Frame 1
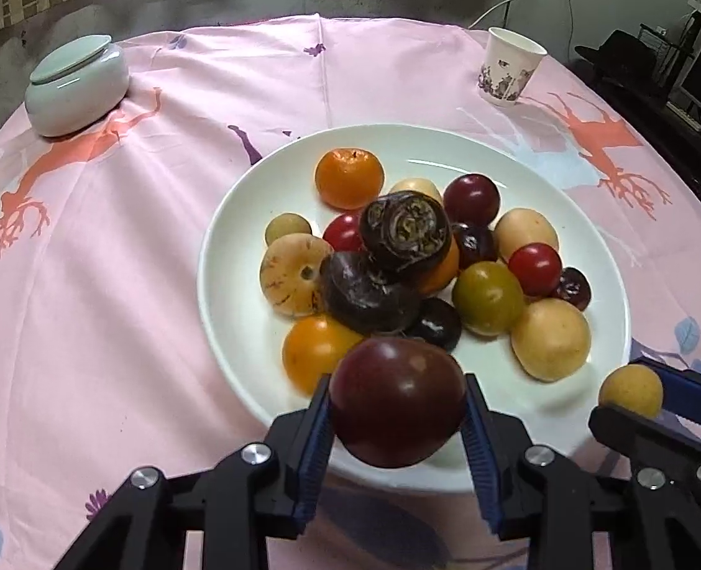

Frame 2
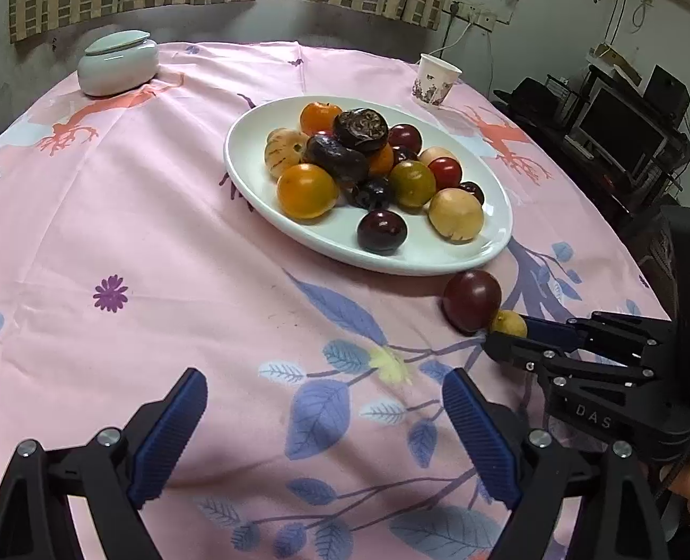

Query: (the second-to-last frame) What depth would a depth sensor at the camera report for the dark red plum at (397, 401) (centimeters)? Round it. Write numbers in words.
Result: nine centimetres
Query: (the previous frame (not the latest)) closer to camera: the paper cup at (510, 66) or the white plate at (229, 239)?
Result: the white plate
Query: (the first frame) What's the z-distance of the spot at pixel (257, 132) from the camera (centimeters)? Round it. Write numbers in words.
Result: thirty-one centimetres
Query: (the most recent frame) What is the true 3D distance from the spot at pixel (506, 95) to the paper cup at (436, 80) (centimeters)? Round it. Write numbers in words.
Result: ninety-eight centimetres
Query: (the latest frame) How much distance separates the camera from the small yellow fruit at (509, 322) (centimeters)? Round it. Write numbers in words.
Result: nineteen centimetres
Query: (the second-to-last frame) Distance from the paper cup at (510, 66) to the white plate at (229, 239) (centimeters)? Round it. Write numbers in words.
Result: thirty-five centimetres
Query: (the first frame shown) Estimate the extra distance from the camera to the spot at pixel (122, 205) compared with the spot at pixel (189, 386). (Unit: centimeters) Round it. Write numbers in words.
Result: seven centimetres
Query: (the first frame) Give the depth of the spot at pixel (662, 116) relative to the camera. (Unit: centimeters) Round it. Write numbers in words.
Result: seventy-one centimetres
